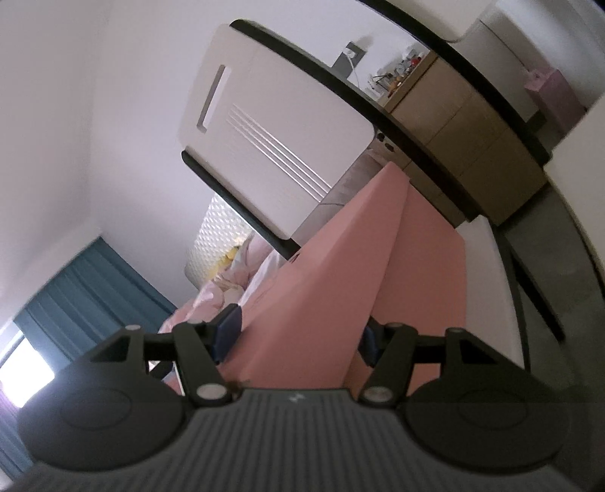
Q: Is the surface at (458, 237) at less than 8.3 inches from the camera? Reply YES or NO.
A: NO.
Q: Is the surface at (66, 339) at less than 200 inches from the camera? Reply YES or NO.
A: YES.
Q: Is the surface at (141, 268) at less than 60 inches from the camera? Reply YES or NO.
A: NO.
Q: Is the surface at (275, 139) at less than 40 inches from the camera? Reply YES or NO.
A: YES.
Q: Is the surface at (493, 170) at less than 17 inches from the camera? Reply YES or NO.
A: NO.
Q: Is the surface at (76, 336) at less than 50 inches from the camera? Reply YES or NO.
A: NO.
